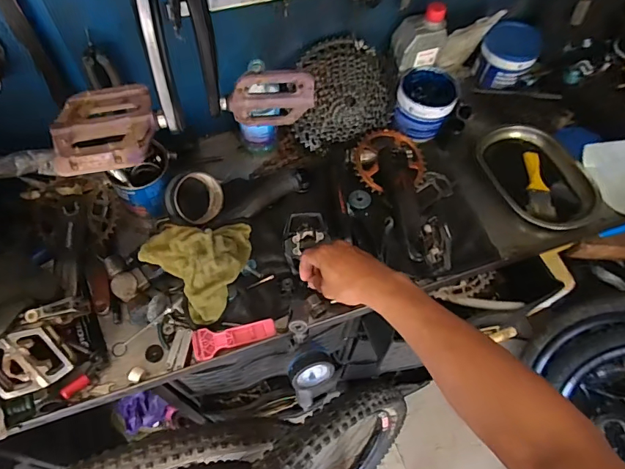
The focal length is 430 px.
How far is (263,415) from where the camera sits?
848mm

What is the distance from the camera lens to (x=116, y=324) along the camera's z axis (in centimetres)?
62.0

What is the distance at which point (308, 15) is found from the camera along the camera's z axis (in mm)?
707

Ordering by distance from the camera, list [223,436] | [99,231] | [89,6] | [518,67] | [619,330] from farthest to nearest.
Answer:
1. [619,330]
2. [518,67]
3. [223,436]
4. [99,231]
5. [89,6]

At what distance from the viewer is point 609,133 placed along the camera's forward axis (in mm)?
811

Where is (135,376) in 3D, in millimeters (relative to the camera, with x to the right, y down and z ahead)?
(-242, 194, 565)

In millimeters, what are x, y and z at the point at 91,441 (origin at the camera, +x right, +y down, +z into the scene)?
(-552, 516, 1015)

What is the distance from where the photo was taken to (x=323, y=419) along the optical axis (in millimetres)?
753

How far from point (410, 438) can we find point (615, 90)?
1.005 meters

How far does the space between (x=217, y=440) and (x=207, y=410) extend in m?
0.126

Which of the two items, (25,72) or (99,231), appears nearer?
(25,72)

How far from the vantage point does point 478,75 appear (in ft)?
2.896

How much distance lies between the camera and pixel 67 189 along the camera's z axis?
688mm

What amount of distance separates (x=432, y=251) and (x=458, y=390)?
0.224m

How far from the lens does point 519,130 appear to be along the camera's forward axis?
0.814 meters

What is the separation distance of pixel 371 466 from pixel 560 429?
2.992ft

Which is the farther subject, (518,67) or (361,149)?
(518,67)

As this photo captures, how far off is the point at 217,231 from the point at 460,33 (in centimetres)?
54.8

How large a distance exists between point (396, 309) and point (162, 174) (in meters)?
0.416

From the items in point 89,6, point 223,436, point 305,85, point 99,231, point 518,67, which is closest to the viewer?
point 305,85

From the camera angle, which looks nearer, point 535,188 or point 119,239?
point 119,239

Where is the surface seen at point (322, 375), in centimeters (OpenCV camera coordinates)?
(1.2, 19.1, 58.1)

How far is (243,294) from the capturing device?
64.4 centimetres
